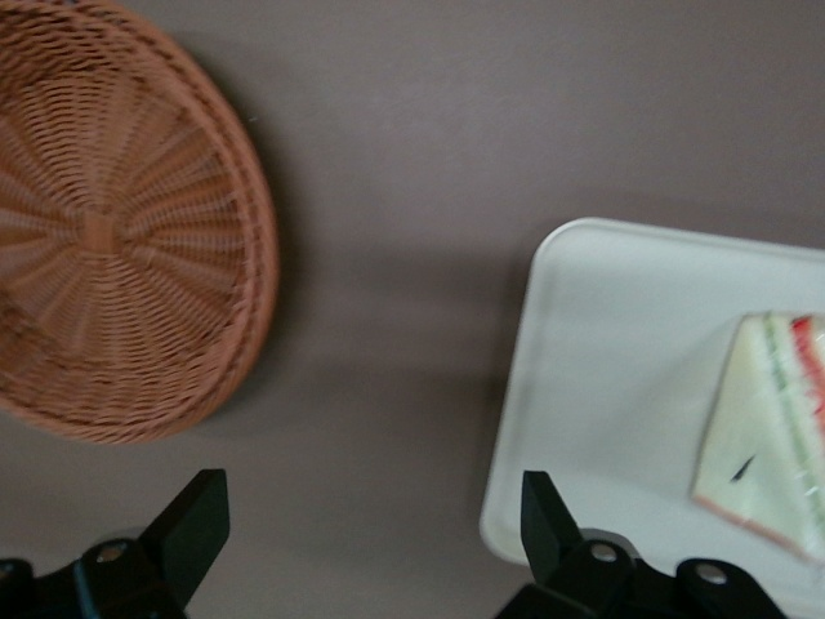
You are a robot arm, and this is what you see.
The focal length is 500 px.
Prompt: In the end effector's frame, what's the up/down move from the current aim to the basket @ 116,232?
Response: 7.9 centimetres up

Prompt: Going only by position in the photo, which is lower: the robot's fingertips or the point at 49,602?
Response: the point at 49,602

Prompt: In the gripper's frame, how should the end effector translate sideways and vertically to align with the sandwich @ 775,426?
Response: 25.5 centimetres to the right, then 5.0 centimetres down

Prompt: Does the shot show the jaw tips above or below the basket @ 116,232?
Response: below

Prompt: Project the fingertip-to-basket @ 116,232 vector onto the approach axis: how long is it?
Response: around 21.4 centimetres

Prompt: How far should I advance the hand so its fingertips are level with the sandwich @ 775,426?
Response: around 16.4 centimetres

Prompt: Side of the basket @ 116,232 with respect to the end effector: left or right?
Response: left

